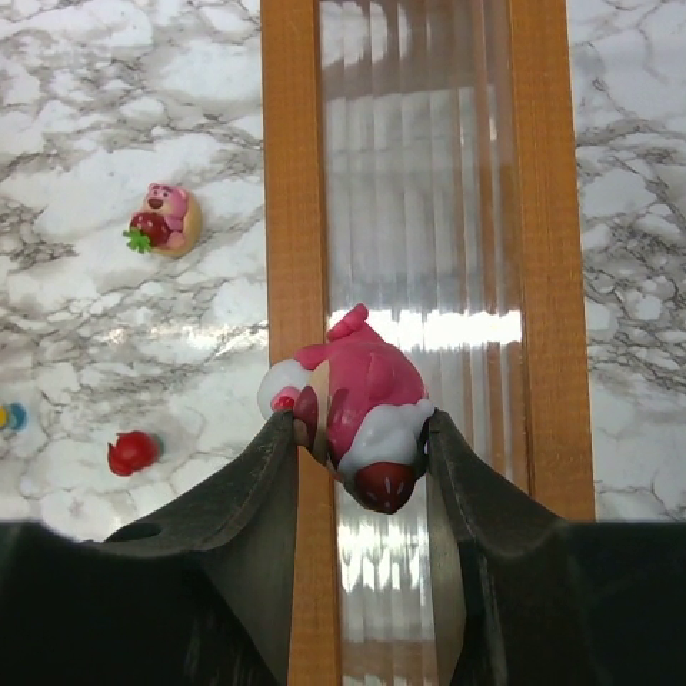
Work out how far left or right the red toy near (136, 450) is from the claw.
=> Left 0.202 metres.
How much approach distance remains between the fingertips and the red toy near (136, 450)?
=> Approximately 0.151 metres.
